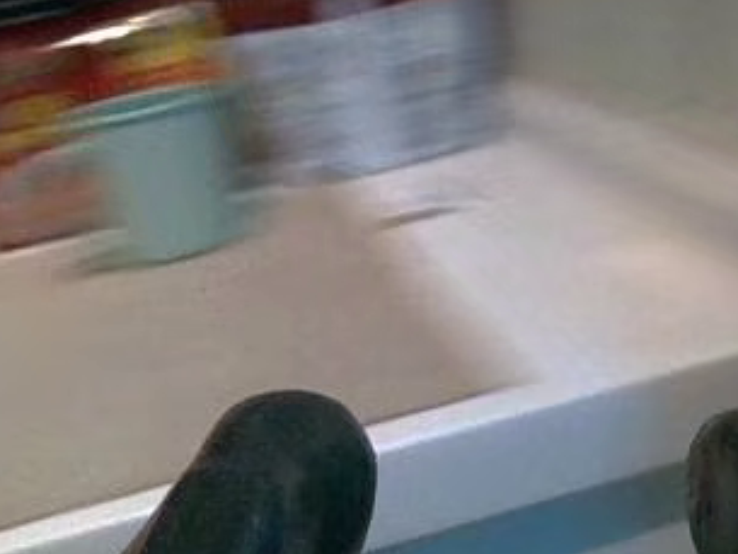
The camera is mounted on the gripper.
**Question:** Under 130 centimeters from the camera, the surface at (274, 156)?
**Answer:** Yes

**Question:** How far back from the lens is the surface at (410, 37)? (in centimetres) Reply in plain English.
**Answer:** That's 57.3 centimeters.

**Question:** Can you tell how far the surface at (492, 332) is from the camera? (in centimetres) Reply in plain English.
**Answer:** Maybe 34.3 centimeters.

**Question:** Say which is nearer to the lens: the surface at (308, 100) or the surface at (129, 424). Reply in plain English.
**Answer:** The surface at (129, 424) is the nearer one.

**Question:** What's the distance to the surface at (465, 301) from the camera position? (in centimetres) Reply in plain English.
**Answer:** That's 38.1 centimeters.

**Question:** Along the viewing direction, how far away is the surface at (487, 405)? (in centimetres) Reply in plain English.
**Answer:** Roughly 27.9 centimeters.

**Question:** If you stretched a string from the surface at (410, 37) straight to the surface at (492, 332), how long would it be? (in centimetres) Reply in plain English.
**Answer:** Just about 27.8 centimeters.

